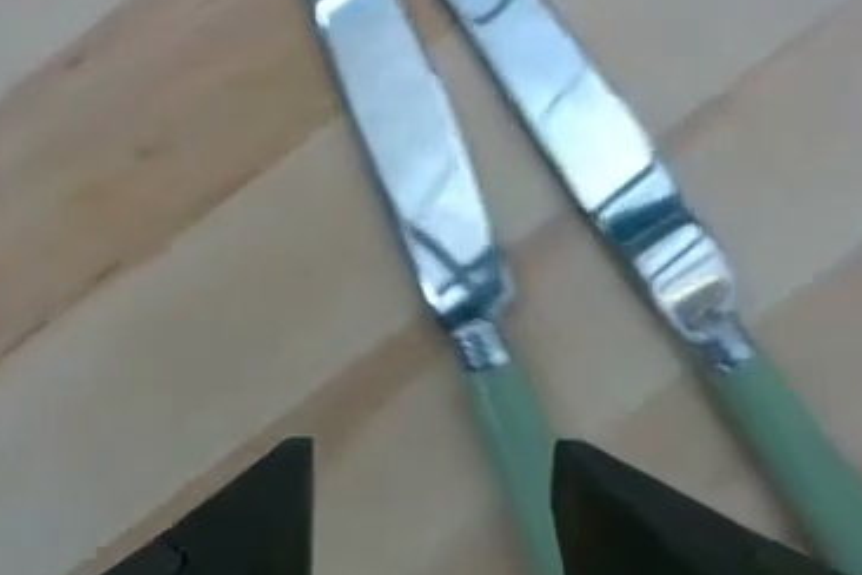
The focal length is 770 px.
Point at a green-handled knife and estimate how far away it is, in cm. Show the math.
Pixel: (582, 126)
Edge pixels: (639, 282), (707, 236)
Apparent span = √((707 - 639)² + (282 - 236)²) = 82 px
Real span ≈ 1.8 cm
Distance = focal length · real span / apparent span = 770 · 1.8 / 82 = 16.9 cm
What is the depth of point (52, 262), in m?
0.16
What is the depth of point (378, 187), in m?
0.16
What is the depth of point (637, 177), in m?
0.16
